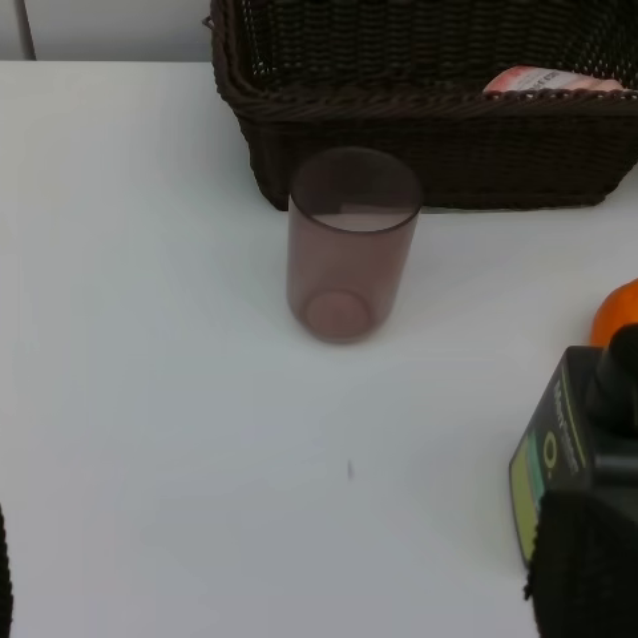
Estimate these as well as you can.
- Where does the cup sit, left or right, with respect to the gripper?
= right
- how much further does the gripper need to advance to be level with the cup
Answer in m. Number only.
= 0.280
